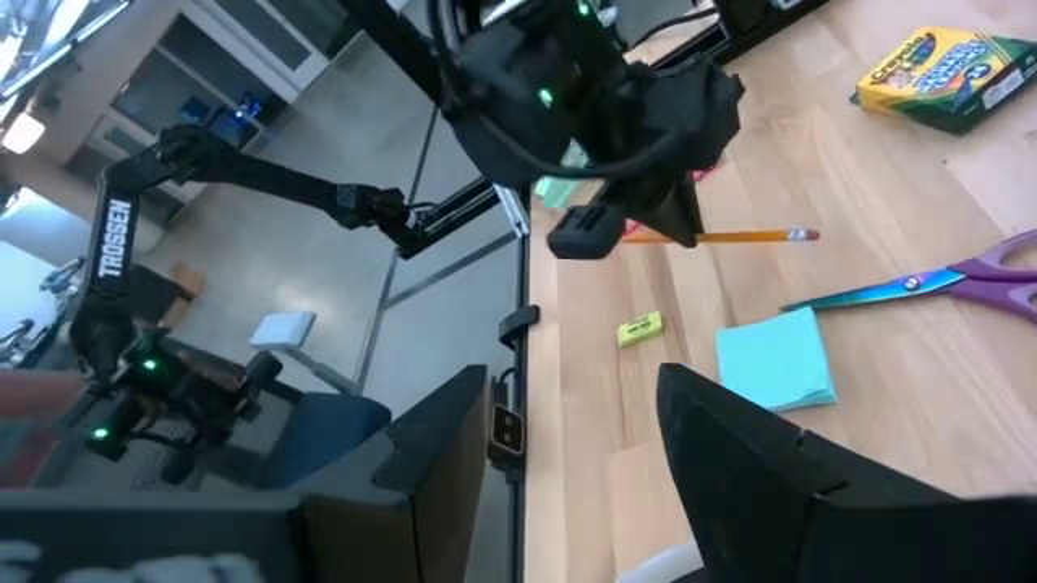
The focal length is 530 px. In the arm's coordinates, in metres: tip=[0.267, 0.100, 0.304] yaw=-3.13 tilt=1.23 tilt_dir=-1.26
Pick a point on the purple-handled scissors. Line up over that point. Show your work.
Purple-handled scissors: at (977, 280)
Spot straight below the gripper: below the picture
Error right in the picture: about 0.127 m
Error up in the picture: about 0.185 m
Picture right, in the arm's axes = (cos(yaw), sin(yaw)) = (cos(-3.13), sin(-3.13)) = (-1.000, -0.012)
Picture up, in the arm's axes = (-sin(yaw), cos(yaw)) = (0.012, -1.000)
Move = error right * picture right + error up * picture up = 0.127 * (-1.000, -0.012) + 0.185 * (0.012, -1.000) = (-0.125, -0.187) m
Target = tip + move = (0.267, 0.100) + (-0.125, -0.187) = (0.142, -0.087) m
Length of the move = sqrt((-0.125)^2 + (-0.187)^2) = 0.225 m
Lined up before moving (within 0.02 m)? 0.225 >= 0.02, so no
